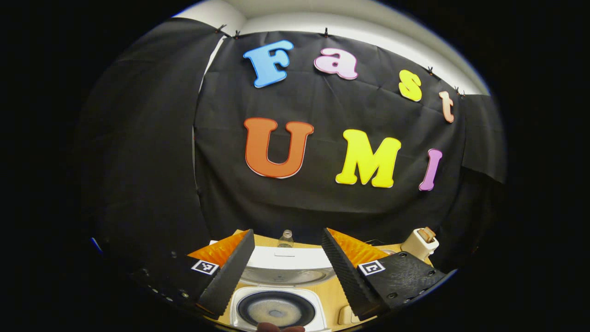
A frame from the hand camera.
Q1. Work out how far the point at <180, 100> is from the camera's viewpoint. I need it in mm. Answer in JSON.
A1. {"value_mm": 449}

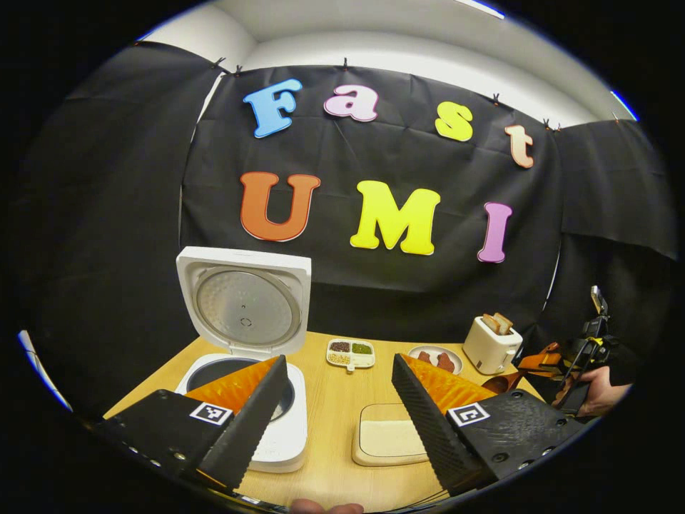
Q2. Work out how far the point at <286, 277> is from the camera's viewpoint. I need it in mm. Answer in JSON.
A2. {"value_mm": 338}

